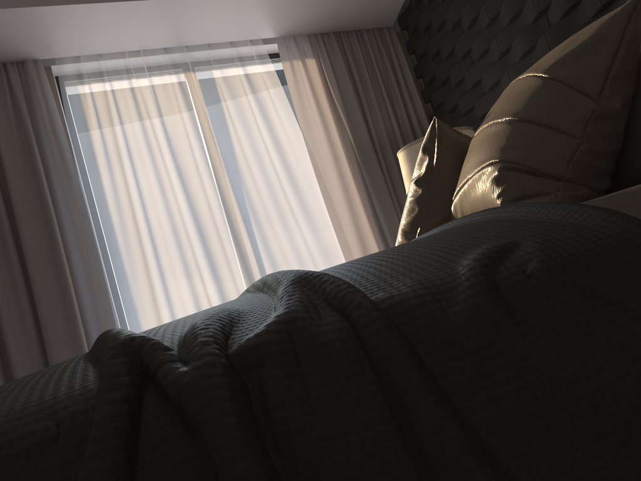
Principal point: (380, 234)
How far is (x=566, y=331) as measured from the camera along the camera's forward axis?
1.27ft

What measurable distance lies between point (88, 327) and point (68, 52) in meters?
1.67

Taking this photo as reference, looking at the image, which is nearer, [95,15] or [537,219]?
[537,219]

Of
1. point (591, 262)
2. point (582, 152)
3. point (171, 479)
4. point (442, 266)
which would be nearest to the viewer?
point (171, 479)

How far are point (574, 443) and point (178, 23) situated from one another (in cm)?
365

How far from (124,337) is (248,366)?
3.7 inches

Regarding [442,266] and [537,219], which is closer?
[442,266]

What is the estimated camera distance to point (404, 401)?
0.34m

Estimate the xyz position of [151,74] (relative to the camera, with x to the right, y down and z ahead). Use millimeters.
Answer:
(-1488, -1040, 3578)

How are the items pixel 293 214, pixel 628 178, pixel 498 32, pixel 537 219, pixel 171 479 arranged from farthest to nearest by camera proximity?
1. pixel 293 214
2. pixel 498 32
3. pixel 628 178
4. pixel 537 219
5. pixel 171 479

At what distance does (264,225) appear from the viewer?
366 cm

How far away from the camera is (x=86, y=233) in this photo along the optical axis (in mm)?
3219

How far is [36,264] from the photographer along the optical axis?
119 inches

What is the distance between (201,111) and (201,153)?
10.7 inches

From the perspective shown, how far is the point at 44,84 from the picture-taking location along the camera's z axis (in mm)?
3337

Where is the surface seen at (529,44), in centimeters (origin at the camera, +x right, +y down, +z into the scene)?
(74, -94, 274)

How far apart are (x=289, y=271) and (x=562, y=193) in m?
0.76

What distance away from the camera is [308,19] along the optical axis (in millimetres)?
3838

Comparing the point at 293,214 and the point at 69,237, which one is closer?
the point at 69,237

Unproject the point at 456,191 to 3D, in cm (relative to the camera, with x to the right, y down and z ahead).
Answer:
(20, -11, 147)

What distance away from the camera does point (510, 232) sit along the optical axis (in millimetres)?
525

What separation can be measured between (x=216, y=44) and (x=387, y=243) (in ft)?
5.93

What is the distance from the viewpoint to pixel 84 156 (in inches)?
132
